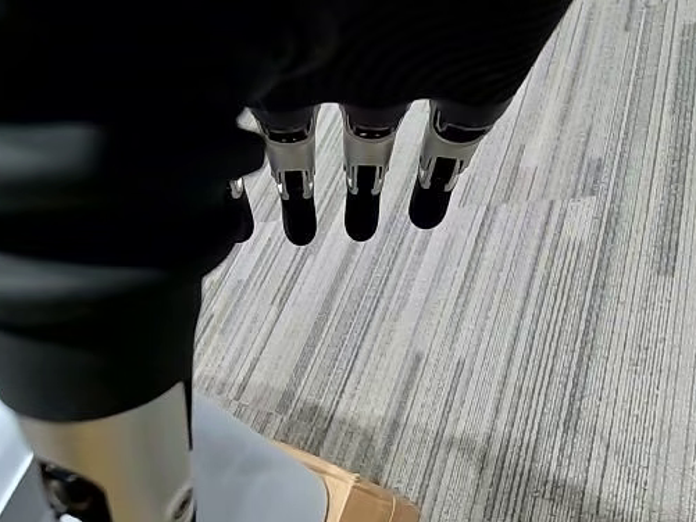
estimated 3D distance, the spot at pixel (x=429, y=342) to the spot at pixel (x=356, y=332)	129 mm.
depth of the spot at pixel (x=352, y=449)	571 mm.
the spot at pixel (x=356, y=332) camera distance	685 mm.
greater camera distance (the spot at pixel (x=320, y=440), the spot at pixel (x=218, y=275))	The spot at pixel (x=218, y=275).
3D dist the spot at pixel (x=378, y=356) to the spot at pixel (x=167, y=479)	584 mm.
